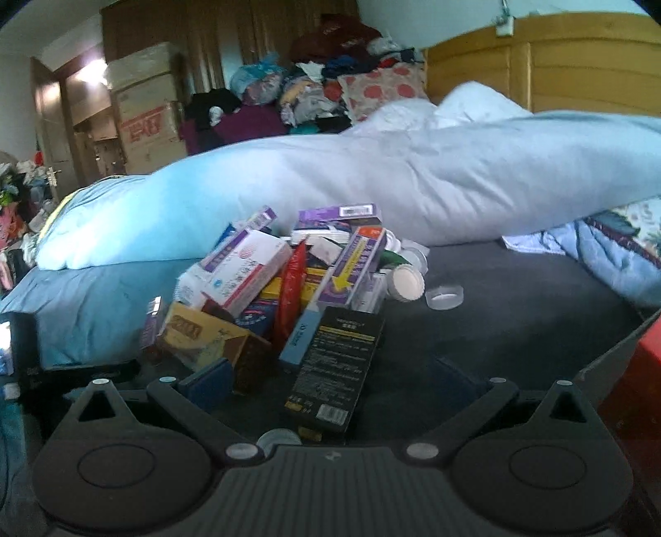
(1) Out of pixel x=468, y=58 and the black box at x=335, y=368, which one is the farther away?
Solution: pixel x=468, y=58
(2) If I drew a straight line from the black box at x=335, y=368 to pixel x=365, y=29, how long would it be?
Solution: 204.5 centimetres
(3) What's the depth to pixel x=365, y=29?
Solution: 141.5 centimetres
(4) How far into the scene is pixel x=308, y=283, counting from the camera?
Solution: 29.9 centimetres
